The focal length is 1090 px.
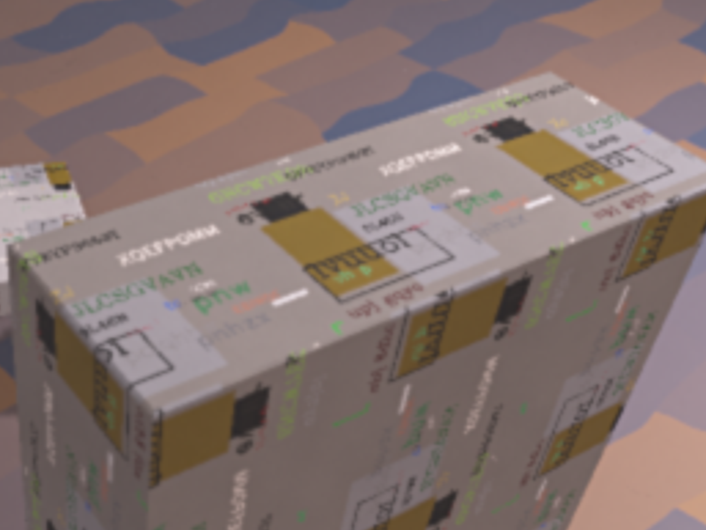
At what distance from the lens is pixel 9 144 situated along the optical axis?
2.162 feet

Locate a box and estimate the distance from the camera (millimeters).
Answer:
(325, 435), 246 millimeters

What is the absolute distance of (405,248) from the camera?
25.6cm

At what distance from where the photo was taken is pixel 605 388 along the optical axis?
1.088ft

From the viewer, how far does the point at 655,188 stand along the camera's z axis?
291 millimetres

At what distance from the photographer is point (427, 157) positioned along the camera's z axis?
0.29 metres

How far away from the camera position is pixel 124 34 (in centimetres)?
79.3
